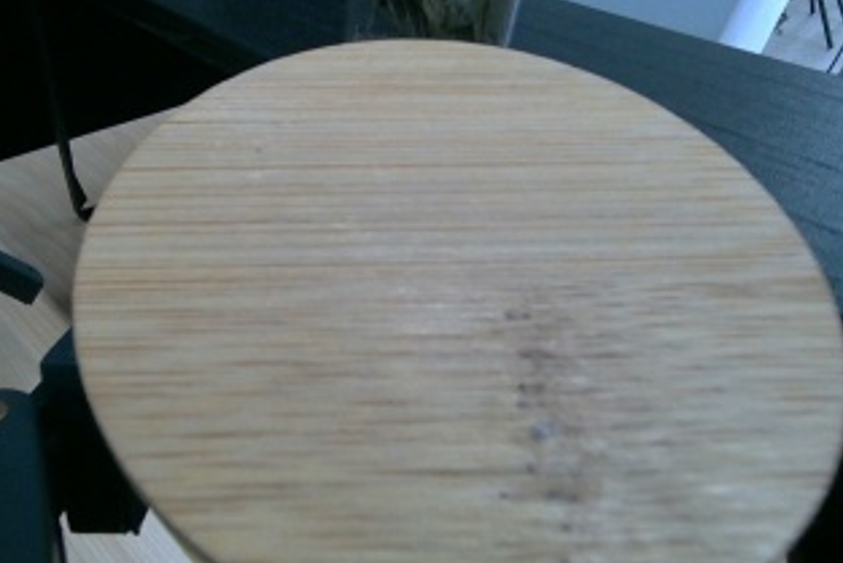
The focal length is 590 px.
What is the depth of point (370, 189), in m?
0.078
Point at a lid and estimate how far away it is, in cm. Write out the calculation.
Pixel: (461, 308)
Opposite edges: (74, 308), (836, 308)
Size in pixels = 836 - 74 = 762 px
Actual size: about 8.8 cm
Distance from the camera = focal length * actual size / size in pixels = 590 * 8.8 / 762 = 6.8 cm
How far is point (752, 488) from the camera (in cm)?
5.5
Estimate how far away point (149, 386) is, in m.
0.061
